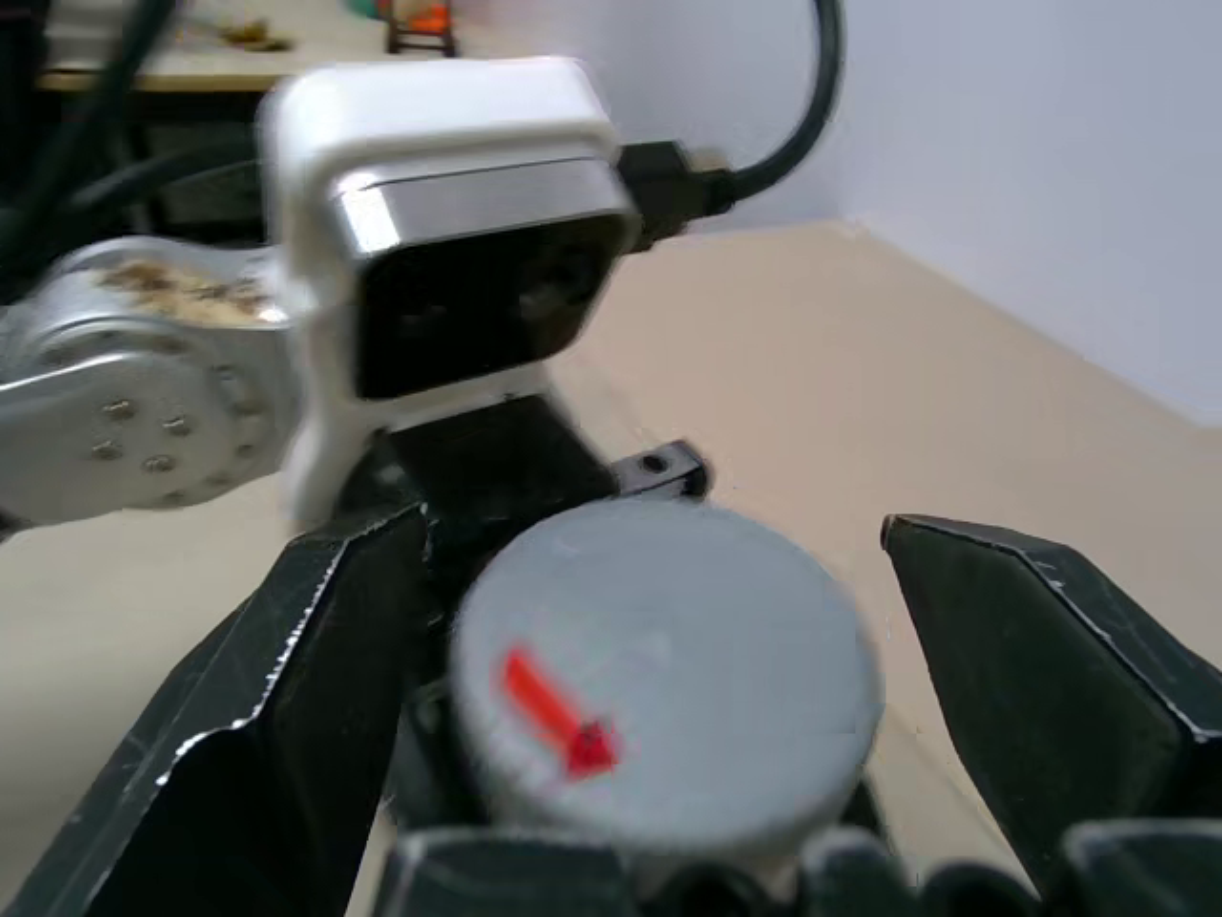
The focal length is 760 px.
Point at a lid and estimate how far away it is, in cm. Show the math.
Pixel: (659, 660)
Endpoints: (459, 610), (866, 761)
Apparent size = √((866 − 459)² + (761 − 610)²) = 434 px
Real size ≈ 4.8 cm
Distance = focal length × real size ÷ apparent size = 760 × 4.8 ÷ 434 = 8.4 cm
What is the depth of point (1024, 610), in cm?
7.4
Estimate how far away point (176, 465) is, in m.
0.17
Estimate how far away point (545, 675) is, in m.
0.08
